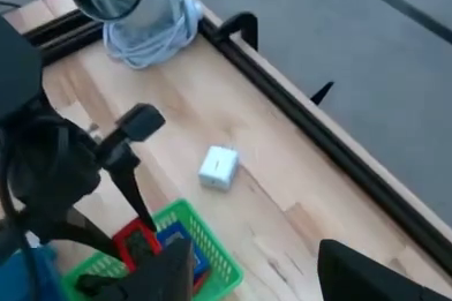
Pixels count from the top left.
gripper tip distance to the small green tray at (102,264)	0.32 meters
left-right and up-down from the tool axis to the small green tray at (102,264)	0.14 meters to the left / 0.15 meters down
